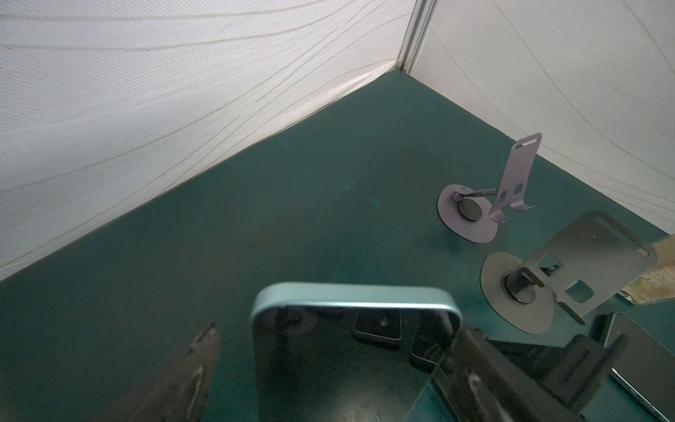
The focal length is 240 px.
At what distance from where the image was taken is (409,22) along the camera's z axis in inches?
18.60

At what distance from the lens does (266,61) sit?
0.29 m

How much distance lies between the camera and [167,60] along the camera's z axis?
21.8cm

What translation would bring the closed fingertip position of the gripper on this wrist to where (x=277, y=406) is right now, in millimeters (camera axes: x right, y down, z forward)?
(-22, 28, 4)

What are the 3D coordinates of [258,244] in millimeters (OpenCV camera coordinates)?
(-84, 45, 268)

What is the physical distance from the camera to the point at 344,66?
0.41 meters

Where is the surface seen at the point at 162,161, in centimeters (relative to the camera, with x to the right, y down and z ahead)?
(-19.8, -4.4, 27.5)

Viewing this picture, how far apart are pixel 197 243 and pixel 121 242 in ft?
0.25

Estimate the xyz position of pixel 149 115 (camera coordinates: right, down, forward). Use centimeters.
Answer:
(-18.3, -8.1, 23.5)

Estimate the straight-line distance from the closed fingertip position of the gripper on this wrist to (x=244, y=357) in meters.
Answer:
0.16

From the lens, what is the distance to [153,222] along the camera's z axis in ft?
0.87

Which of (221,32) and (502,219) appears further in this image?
(502,219)

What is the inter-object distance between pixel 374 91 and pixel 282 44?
0.22 meters

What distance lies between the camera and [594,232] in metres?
0.21

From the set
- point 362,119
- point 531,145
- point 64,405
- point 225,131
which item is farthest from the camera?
point 362,119

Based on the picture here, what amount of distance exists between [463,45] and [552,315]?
44.0 cm

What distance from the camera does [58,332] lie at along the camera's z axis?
205 mm

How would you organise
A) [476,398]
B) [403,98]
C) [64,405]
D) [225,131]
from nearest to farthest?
[476,398] < [64,405] < [225,131] < [403,98]

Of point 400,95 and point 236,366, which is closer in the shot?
point 236,366

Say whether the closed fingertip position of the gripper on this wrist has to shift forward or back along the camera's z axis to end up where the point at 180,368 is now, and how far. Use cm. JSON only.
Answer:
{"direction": "back", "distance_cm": 2.3}

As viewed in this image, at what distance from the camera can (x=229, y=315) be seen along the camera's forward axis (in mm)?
227

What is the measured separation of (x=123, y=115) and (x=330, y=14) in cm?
27.1

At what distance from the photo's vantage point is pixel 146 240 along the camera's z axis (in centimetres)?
25.5

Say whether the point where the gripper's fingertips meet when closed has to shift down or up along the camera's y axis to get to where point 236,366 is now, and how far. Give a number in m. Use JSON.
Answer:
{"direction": "down", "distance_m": 0.084}

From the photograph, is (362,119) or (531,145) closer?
(531,145)

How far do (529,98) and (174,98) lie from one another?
551 mm

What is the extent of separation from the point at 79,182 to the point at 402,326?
0.31 meters
